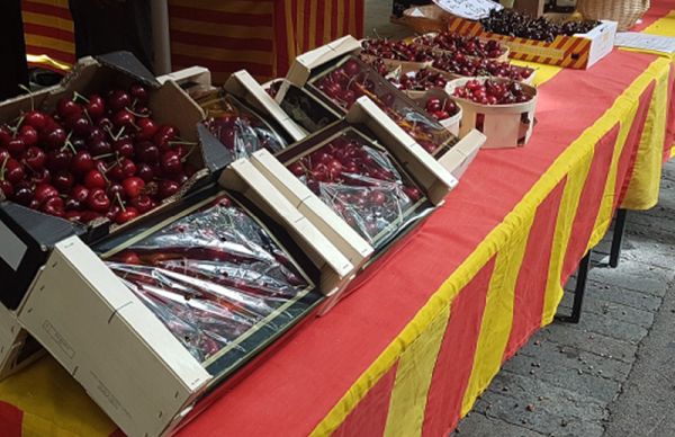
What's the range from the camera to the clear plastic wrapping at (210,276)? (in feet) 5.8 feet
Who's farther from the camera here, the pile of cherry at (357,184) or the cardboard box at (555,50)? the cardboard box
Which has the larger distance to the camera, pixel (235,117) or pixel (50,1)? pixel (50,1)
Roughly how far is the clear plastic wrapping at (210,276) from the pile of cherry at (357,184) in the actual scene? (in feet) 1.4 feet
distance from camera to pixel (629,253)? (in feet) 12.4 feet
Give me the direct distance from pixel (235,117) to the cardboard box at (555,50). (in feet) 4.7 feet
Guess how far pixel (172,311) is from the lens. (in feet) 5.6 feet
